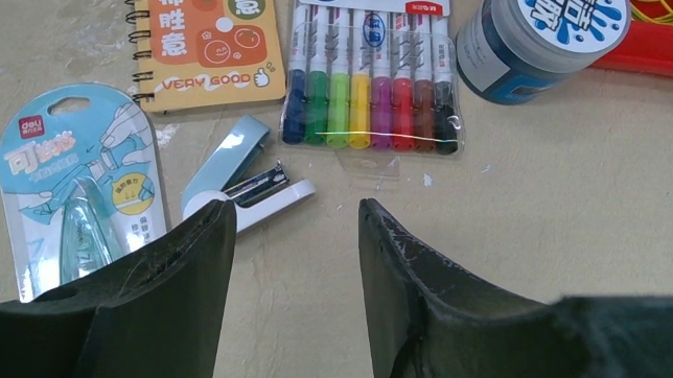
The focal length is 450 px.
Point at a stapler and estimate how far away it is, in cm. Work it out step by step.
Position in the image: (261, 194)
Edges: (211, 154), (261, 219)
Apparent size = √((261 - 211)² + (219 - 154)²) = 82 px
True size ≈ 4.2 cm
Depth = focal length × true size / apparent size = 450 × 4.2 / 82 = 23.0 cm
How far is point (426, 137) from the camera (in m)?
0.25
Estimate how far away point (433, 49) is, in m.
0.27
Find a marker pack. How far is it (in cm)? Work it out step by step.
Position in the image: (372, 77)
Edges: (292, 36), (453, 48)
Apparent size = √((453 - 292)² + (48 - 36)²) = 161 px
True size ≈ 9.7 cm
Depth = focal length × true size / apparent size = 450 × 9.7 / 161 = 27.1 cm
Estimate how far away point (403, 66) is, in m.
0.26
